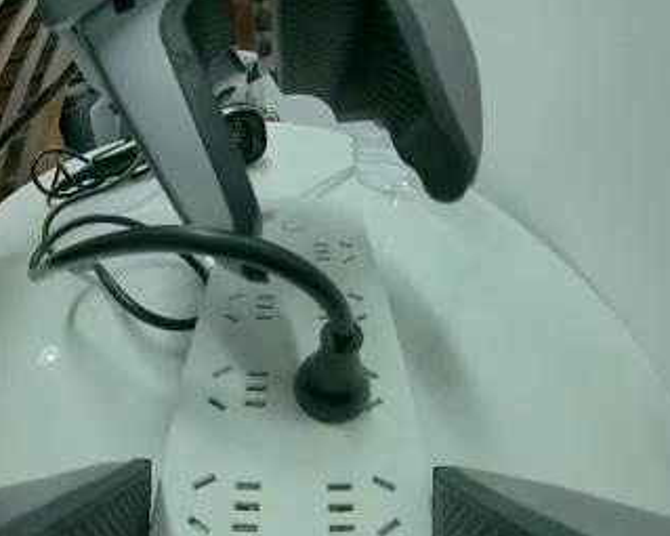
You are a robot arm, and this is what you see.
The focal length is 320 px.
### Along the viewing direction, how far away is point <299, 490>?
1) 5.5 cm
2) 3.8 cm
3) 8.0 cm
3

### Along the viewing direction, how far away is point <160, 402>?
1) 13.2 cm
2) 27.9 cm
1

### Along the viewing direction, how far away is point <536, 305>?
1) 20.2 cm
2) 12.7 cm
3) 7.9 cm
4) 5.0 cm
1

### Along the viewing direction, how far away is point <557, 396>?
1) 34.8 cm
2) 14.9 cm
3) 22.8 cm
2

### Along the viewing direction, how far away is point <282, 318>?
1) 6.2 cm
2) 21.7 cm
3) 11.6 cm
3

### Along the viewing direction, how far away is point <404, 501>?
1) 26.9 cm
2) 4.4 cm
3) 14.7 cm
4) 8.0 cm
4

